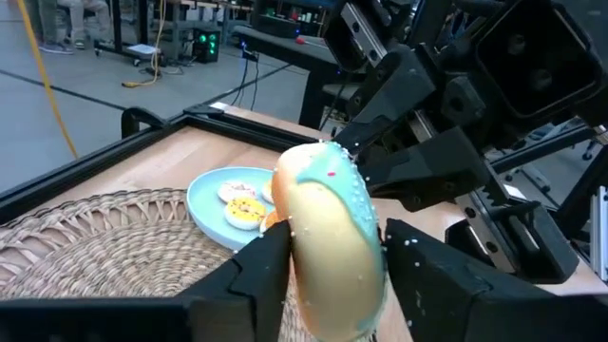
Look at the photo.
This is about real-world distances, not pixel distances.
Please determine how far apart the spot at pixel [535, 195] and the spot at pixel [445, 90] are.
Answer: 3.10 meters
Give the depth of the spot at pixel [98, 14] relative to the camera.
Answer: 3.48 meters
The spot at pixel [535, 195] further away than the spot at pixel [179, 96]?
Answer: nope
Distance between the spot at pixel [109, 14] and the spot at pixel [98, 14] please
Answer: 0.12 meters
